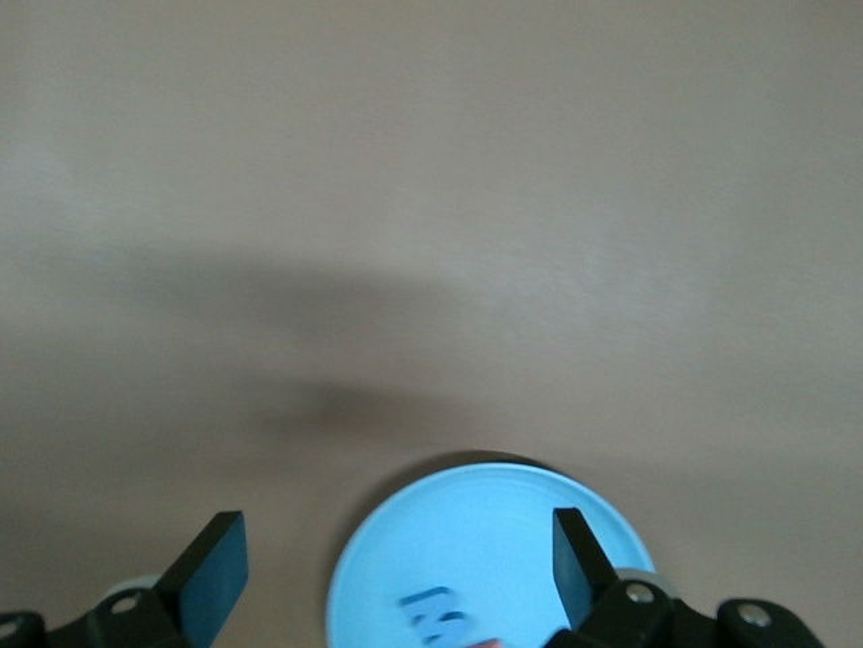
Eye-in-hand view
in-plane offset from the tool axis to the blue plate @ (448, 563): 21 mm right; 106 mm down
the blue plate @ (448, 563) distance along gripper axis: 148 mm
